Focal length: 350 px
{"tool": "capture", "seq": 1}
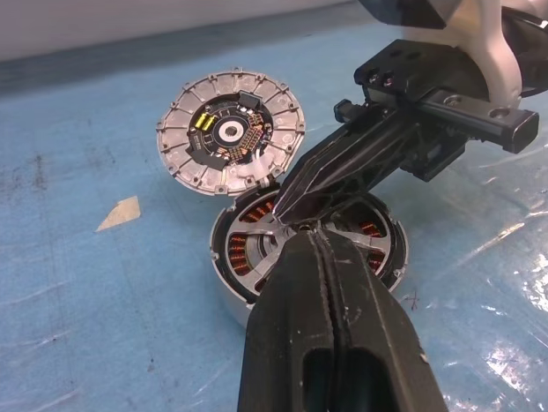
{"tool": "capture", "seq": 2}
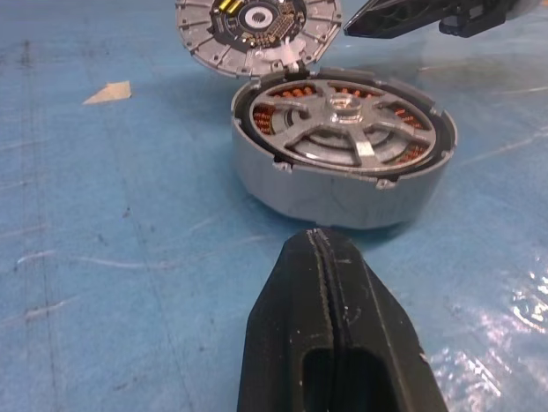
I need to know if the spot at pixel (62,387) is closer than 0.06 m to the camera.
no

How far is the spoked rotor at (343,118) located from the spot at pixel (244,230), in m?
They're about 0.064 m apart.

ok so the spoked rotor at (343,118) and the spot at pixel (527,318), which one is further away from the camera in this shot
I'd go with the spoked rotor at (343,118).

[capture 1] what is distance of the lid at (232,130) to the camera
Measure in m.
The lid at (232,130) sits about 0.223 m away.

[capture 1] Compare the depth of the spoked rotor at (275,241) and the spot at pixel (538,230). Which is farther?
The spot at pixel (538,230) is further.

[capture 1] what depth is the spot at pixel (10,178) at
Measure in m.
Approximately 0.276 m.

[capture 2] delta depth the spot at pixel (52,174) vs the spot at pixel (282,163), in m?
0.035 m more distance.

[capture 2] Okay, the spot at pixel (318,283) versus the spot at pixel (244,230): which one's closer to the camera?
Should be the spot at pixel (318,283).

